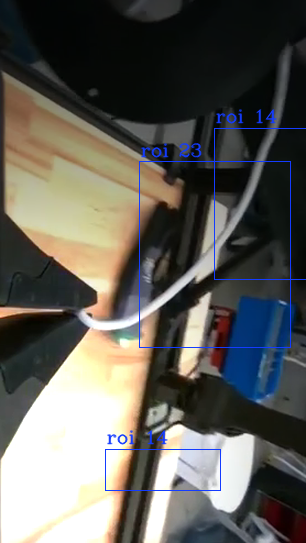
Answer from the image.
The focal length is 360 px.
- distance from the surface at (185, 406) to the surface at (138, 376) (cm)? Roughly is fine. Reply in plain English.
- Looks like 9 cm.
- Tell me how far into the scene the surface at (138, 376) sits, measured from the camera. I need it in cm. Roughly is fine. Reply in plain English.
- Roughly 59 cm from the viewpoint.
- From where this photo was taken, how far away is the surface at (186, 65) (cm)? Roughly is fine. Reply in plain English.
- Around 8 cm.
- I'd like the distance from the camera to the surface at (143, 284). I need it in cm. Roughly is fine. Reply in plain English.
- 52 cm, roughly.
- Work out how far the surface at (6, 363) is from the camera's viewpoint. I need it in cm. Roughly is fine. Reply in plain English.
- Its depth is about 6 cm.
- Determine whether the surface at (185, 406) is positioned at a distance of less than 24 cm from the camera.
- nope
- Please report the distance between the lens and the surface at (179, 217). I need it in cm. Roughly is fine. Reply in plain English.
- 60 cm from the camera.
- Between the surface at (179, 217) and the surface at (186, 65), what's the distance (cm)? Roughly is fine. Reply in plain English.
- I get 52 cm.
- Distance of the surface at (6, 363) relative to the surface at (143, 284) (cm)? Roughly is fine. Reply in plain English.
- Estimated: 46 cm.
